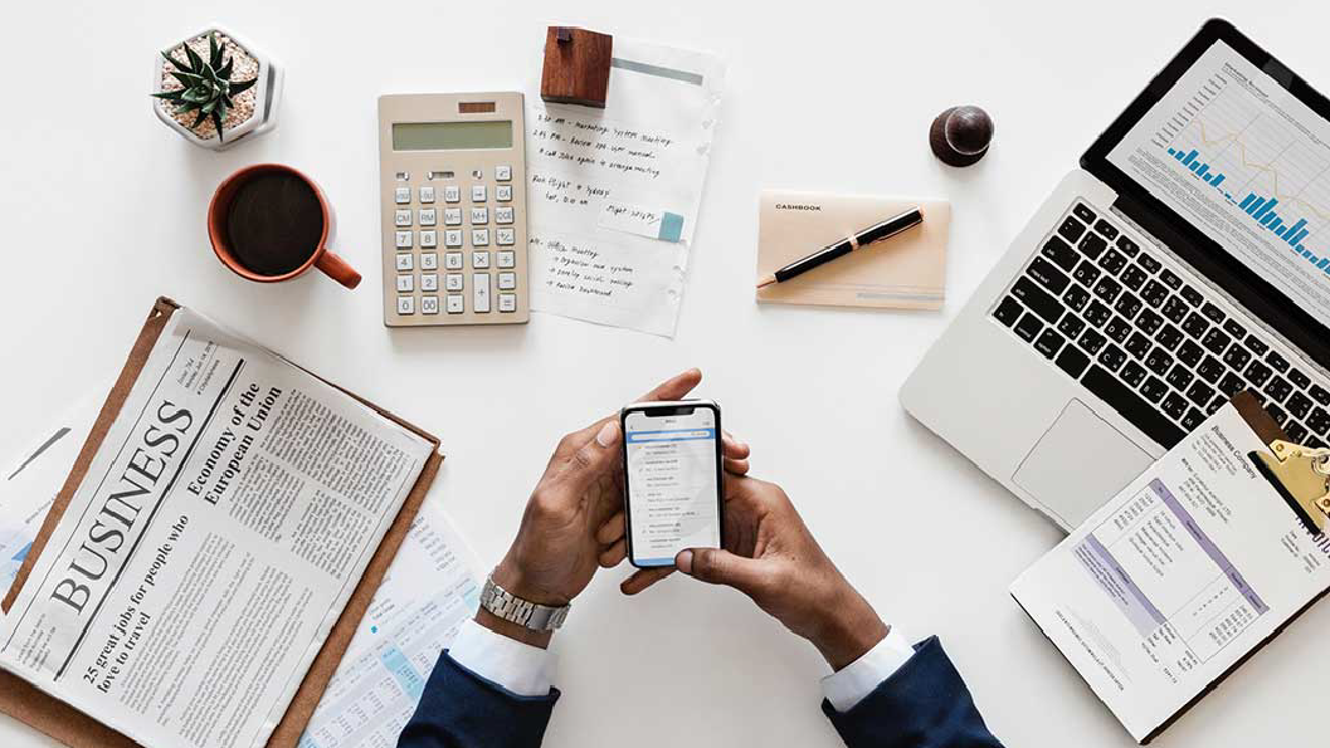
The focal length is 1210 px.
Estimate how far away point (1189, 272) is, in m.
0.846
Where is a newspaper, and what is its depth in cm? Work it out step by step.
Location: (209, 550)
Opposite edges: (108, 724), (306, 376)
Size in pixels = sqrt((306 - 108)**2 + (724 - 376)**2) = 400 px
Physical size ~ 28.9 cm
Distance from the camera = focal length * physical size / size in pixels = 1210 * 28.9 / 400 = 87.4 cm
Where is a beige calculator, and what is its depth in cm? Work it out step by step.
Location: (453, 209)
Opposite edges: (449, 94), (458, 323)
Size in pixels = sqrt((458 - 449)**2 + (323 - 94)**2) = 229 px
Physical size ~ 16.6 cm
Distance from the camera = focal length * physical size / size in pixels = 1210 * 16.6 / 229 = 87.7 cm
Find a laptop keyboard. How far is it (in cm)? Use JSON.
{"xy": [1160, 340], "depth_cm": 85.1}
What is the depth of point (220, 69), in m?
0.845
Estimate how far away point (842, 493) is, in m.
0.887
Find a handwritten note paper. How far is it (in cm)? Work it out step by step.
Location: (622, 190)
Opposite edges: (586, 318), (661, 48)
Size in pixels = sqrt((661 - 586)**2 + (318 - 48)**2) = 280 px
Physical size ~ 20.6 cm
Distance from the camera = focal length * physical size / size in pixels = 1210 * 20.6 / 280 = 89.0 cm
